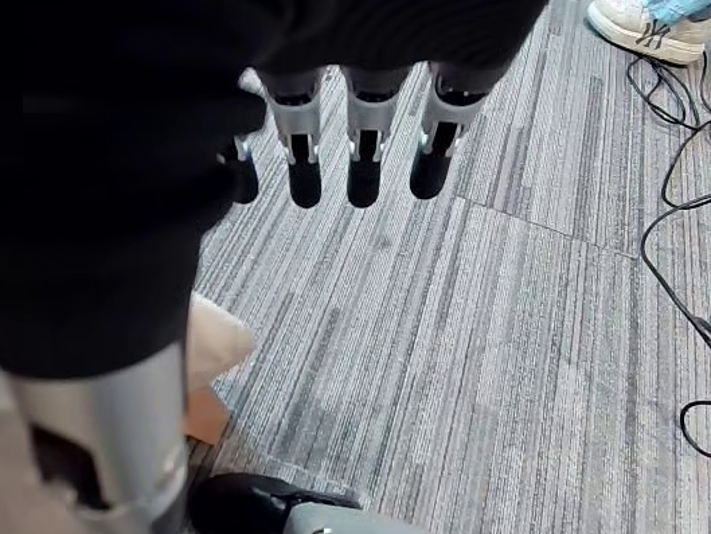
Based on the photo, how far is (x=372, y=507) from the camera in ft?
1.655

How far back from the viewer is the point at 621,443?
58.1cm

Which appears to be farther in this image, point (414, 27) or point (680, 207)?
point (680, 207)

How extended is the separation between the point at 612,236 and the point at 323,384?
56.4 cm

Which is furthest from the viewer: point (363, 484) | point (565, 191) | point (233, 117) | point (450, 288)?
point (565, 191)

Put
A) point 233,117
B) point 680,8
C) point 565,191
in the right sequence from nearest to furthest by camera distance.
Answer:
1. point 233,117
2. point 565,191
3. point 680,8

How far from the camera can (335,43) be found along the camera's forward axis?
74 mm

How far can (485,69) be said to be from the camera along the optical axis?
0.293 feet

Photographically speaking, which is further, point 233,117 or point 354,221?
point 354,221

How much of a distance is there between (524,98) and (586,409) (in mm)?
604

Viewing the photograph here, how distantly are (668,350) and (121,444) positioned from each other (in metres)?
0.796

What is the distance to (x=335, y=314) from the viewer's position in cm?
61.7

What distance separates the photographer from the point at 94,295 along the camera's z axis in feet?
0.210

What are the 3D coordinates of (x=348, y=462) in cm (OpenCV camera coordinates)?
(-0.9, 25.0, 52.7)

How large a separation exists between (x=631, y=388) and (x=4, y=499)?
724mm

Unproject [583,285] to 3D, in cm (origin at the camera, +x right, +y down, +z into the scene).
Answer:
(37.4, 3.2, 68.8)

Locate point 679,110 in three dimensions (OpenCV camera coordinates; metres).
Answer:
(0.683, -0.328, 0.903)

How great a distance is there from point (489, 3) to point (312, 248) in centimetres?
59.9

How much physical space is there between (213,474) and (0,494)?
0.424m

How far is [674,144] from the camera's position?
0.859 m

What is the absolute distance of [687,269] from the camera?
73.1 centimetres

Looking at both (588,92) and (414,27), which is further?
(588,92)

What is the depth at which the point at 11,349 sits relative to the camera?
0.213 feet
